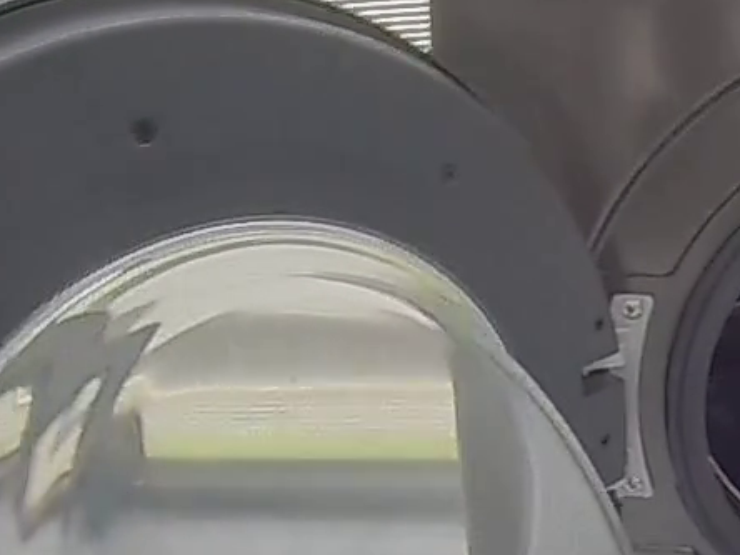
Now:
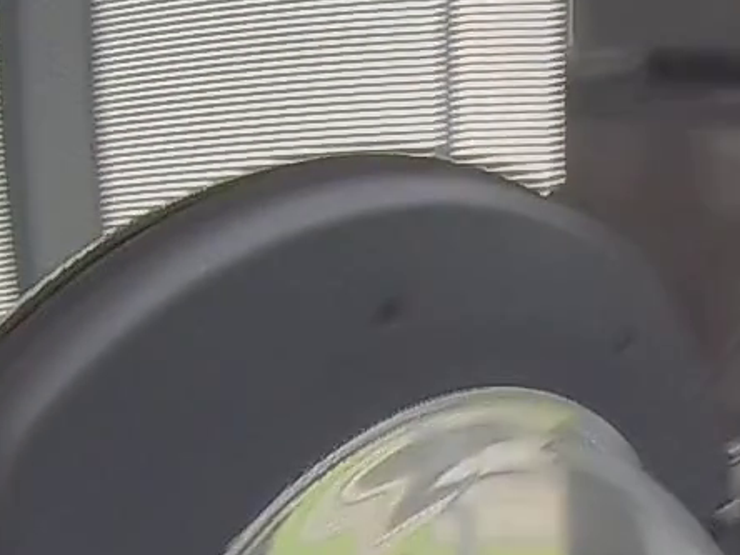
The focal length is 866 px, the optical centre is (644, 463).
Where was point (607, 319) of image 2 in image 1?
[427, 149]
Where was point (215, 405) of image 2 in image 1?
out of view
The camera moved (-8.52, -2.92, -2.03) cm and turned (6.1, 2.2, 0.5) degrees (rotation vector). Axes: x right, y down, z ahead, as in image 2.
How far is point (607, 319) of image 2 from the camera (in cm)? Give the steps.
Match in image 1: (427, 149)
Lens distortion: too large to triangulate
Depth ≈ 35.7 cm
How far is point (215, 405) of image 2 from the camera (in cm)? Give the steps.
Match in image 1: out of view, so can't triangulate
Depth ≈ 22.3 cm
